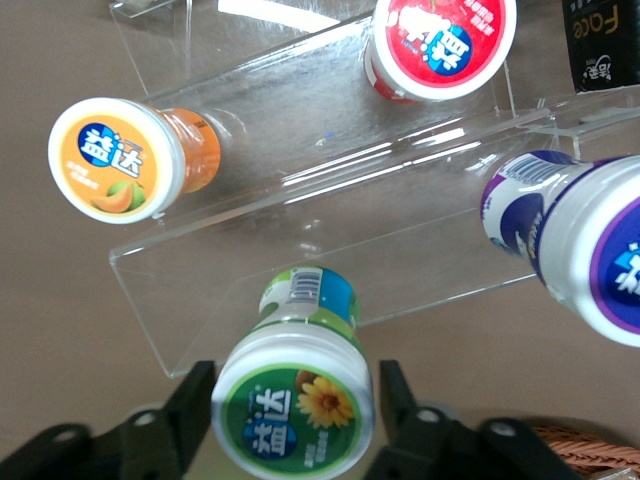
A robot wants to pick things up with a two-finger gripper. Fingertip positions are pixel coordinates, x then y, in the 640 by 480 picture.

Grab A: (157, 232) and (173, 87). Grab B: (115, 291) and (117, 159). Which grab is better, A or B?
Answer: A

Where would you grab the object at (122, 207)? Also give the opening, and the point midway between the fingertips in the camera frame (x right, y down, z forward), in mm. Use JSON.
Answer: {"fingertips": [[123, 78], [161, 231]], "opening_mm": 77, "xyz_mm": [-92, -41, 193]}

